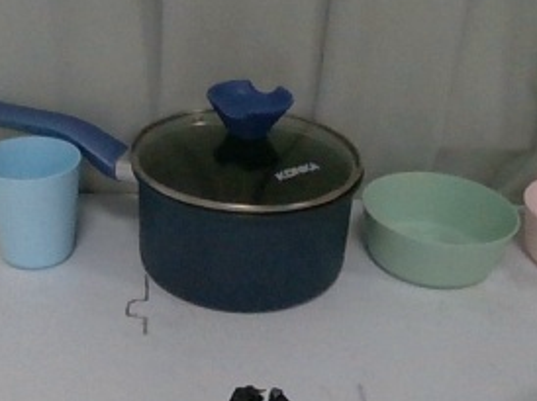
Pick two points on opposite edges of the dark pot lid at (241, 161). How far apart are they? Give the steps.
True size ~ 16.6 cm
Endpoints: (131, 154), (362, 170)
Size in the image = sqrt((362 - 131)**2 + (170 - 154)**2) = 232 px
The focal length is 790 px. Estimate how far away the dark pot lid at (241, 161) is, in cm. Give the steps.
Distance = focal length * true size / size in the image = 790 * 16.6 / 232 = 56.5 cm
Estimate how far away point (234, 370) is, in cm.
51.4
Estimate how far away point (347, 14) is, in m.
0.591
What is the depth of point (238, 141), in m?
0.584
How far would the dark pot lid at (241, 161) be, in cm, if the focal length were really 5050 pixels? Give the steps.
Distance = focal length * true size / size in the image = 5050 * 16.6 / 232 = 361.3 cm
